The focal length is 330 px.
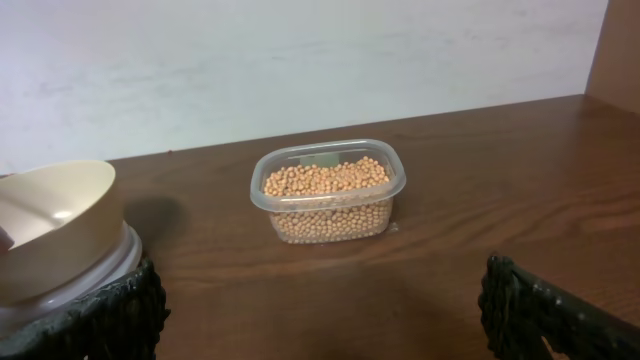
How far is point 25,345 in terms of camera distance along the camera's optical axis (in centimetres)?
5.8

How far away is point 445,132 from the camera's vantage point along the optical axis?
1.842 ft

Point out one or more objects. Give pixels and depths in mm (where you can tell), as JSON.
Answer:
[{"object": "beans", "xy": [325, 180], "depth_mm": 366}, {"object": "clear tub", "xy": [395, 185]}]

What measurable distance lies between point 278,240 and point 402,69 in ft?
1.270

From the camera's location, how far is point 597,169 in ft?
1.367

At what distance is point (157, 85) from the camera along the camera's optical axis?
0.545 metres

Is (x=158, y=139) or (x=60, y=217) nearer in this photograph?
(x=60, y=217)

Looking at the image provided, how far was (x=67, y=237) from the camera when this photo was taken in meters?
0.265

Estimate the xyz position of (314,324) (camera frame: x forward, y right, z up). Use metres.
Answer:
(0.272, -0.002, -0.123)

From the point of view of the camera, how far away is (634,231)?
31.8 centimetres

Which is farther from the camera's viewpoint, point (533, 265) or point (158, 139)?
point (158, 139)

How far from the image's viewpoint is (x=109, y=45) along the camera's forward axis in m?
0.506

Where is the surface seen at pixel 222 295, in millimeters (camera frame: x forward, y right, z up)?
(310, -90, -112)

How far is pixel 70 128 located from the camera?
0.566m

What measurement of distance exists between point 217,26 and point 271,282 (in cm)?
40.7

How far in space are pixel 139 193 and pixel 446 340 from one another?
46.1 centimetres

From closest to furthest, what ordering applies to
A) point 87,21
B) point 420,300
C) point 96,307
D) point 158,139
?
point 96,307 < point 420,300 < point 87,21 < point 158,139

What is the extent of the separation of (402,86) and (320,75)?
15.2 cm
